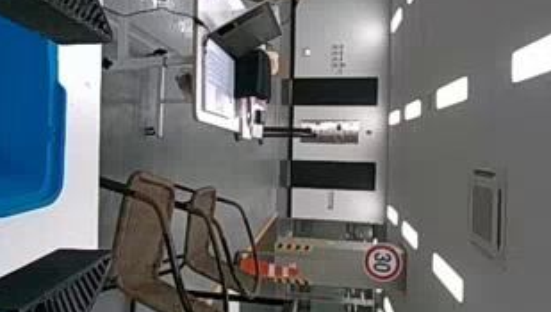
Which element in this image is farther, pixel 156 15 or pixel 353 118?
pixel 353 118

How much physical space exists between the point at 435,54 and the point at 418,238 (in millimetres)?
3086

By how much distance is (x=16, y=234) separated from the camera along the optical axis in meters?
0.43

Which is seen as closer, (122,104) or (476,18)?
(122,104)

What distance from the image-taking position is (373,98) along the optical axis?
915.2 cm

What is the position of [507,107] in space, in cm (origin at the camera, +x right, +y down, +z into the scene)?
(216.3, -45.4, 372.5)

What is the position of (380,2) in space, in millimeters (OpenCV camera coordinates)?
(2293, -3365, 8502)

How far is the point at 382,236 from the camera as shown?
989.6cm

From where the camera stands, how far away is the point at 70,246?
51.8cm

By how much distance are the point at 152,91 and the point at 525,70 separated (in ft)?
9.66

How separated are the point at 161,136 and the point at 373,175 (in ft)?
25.38

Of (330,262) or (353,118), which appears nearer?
(330,262)

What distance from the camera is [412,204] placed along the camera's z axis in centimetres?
725.7

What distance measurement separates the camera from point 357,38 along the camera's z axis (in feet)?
28.65

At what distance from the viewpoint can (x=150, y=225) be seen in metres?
1.53

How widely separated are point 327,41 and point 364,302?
6.67m

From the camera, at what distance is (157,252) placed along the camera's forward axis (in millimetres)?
1612

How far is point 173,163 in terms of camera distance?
284.8cm

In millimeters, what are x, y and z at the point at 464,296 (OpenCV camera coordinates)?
(2209, 1651, 4706)

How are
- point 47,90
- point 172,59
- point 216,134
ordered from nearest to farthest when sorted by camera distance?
point 47,90, point 172,59, point 216,134

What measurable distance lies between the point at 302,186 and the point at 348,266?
255.5 cm

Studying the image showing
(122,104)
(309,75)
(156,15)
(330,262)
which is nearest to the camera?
(122,104)

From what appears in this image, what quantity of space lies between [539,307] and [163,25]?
3555 millimetres
